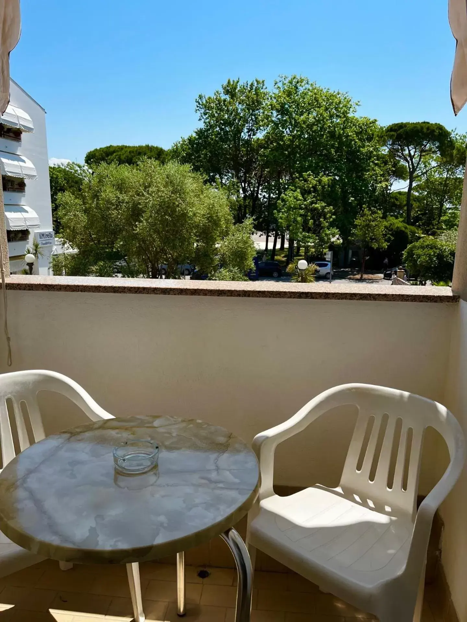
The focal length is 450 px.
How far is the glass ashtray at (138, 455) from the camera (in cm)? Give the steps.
Endpoints: (113, 456), (158, 456)
True span ≈ 9.7 cm
Span in the image = 158 - 113 = 45 px
Depth = focal length · true span / span in the image = 450 · 9.7 / 45 = 97.0 cm
